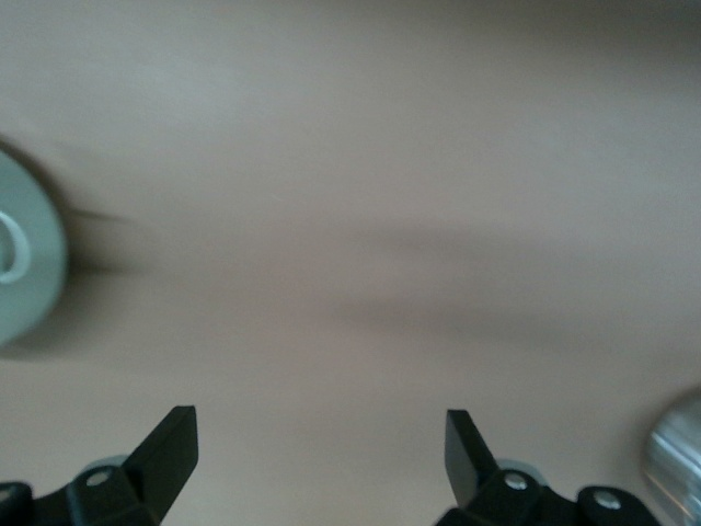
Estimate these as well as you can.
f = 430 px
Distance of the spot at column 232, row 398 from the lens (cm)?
55 centimetres.

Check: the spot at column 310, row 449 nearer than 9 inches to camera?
No.

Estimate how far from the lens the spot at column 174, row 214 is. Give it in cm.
49 centimetres.

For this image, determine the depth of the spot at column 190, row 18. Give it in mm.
433 millimetres.

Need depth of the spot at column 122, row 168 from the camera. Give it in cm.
47 centimetres.

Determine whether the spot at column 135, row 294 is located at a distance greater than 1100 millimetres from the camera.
No.

